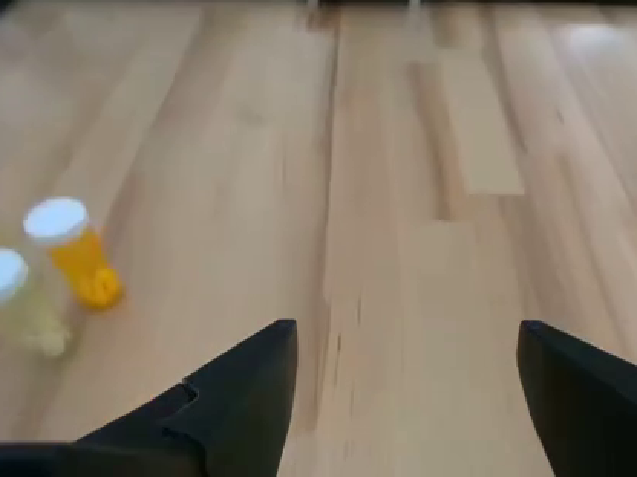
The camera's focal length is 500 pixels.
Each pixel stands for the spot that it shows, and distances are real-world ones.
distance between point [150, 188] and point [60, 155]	8.1 centimetres
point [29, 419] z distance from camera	24.2 centimetres
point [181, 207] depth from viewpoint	33.4 centimetres
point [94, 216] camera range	33.1 centimetres
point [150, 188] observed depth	34.7 centimetres
